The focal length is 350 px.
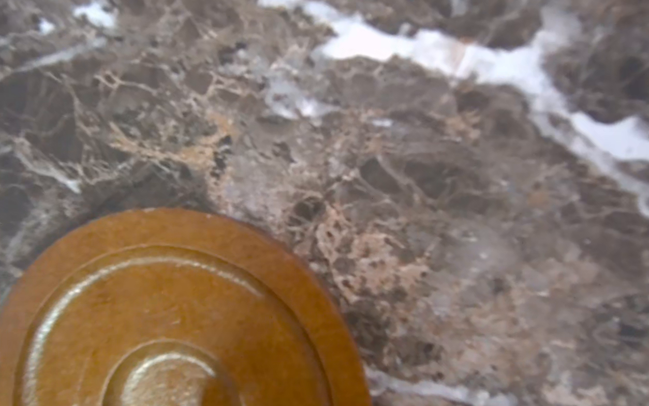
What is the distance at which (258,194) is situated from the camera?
0.319 ft

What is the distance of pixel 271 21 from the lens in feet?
0.33

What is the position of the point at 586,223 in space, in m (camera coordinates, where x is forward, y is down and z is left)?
(0.097, 0.006, -0.066)

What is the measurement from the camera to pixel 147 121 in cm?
9.8

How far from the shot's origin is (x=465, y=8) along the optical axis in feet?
0.33

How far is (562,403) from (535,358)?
0.043ft

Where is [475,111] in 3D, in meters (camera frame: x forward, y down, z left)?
(0.098, -0.021, -0.038)

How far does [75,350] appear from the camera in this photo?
0.09 m

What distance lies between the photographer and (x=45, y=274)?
3.37 inches

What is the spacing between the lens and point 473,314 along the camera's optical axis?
0.10 m

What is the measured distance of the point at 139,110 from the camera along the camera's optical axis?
0.323ft

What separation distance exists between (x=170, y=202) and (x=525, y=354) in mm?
104

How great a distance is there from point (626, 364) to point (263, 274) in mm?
96

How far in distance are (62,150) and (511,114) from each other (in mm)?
125

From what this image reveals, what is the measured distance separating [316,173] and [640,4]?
87 millimetres

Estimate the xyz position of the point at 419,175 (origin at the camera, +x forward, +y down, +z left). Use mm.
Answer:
(97, -6, -24)

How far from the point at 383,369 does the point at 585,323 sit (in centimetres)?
5.3

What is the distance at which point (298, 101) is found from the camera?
0.10 m
